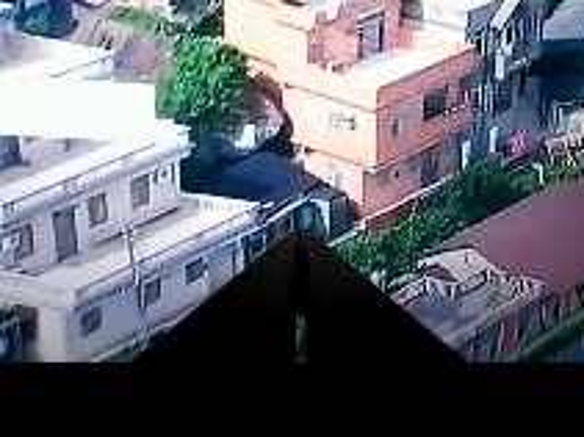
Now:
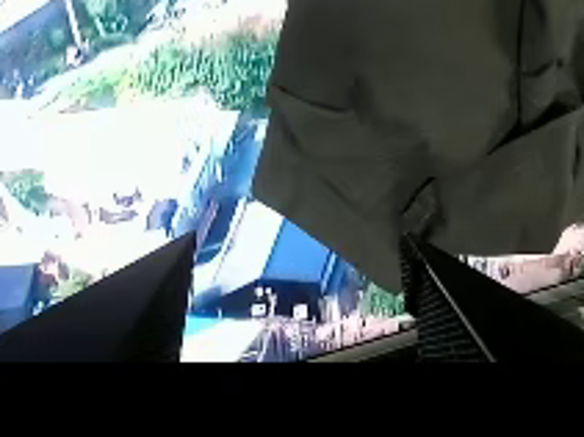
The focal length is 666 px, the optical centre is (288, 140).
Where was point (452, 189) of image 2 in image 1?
out of view
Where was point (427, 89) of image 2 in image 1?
out of view
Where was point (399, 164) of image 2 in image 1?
out of view
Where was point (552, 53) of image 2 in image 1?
out of view
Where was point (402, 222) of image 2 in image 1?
out of view
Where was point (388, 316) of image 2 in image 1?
out of view
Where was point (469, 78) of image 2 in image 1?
out of view
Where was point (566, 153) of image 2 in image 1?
out of view
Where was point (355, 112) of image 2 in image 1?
out of view
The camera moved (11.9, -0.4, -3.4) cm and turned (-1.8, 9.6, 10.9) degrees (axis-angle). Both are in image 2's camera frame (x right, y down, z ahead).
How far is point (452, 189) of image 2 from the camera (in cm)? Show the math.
Match in image 1: out of view, so can't triangulate
Estimated depth ~ 43.9 cm
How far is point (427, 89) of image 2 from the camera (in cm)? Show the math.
Match in image 1: out of view, so can't triangulate
Estimated depth ~ 41.5 cm
